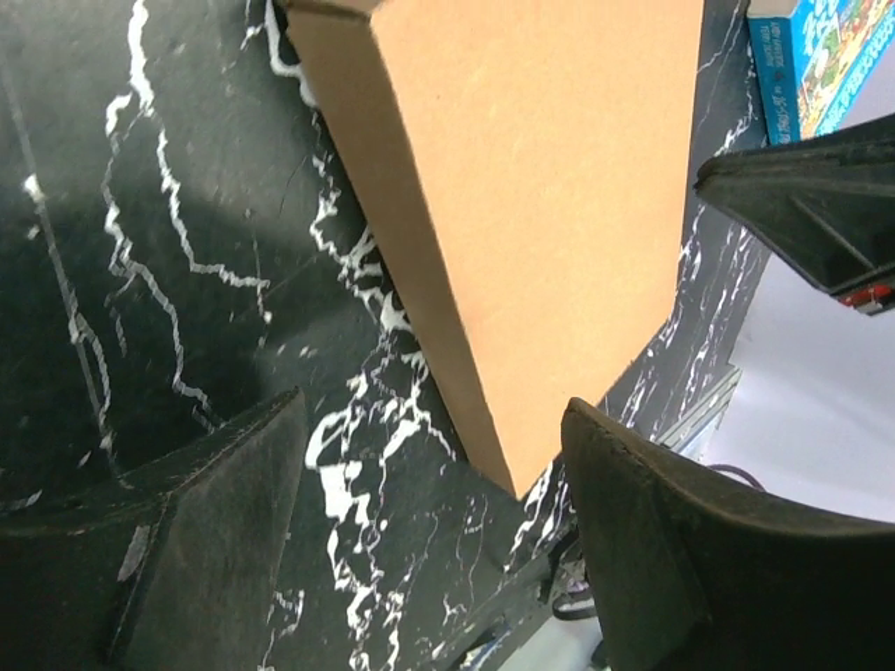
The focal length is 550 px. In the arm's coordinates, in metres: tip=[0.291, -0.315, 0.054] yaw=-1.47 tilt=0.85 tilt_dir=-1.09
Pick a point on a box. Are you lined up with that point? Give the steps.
Box: pixel (511, 133)
Going straight down, the gripper lands at: (344, 354)
Offset right in the image ≈ 0.031 m
Offset up in the image ≈ 0.067 m
Image right, in the arm's axes = (cos(yaw), sin(yaw)) = (cos(-1.47), sin(-1.47)) = (0.101, -0.995)
Image up, in the arm's axes = (-sin(yaw), cos(yaw)) = (0.995, 0.101)
Move = offset right × image right + offset up × image up = 0.031 × (0.101, -0.995) + 0.067 × (0.995, 0.101) = (0.070, -0.024) m
Target = tip + move = (0.291, -0.315) + (0.070, -0.024) = (0.361, -0.339) m
Distance to move = √(0.070² + (-0.024)²) = 0.074 m
Lined up (within 0.02 m)? 0.074 ≥ 0.02, so no
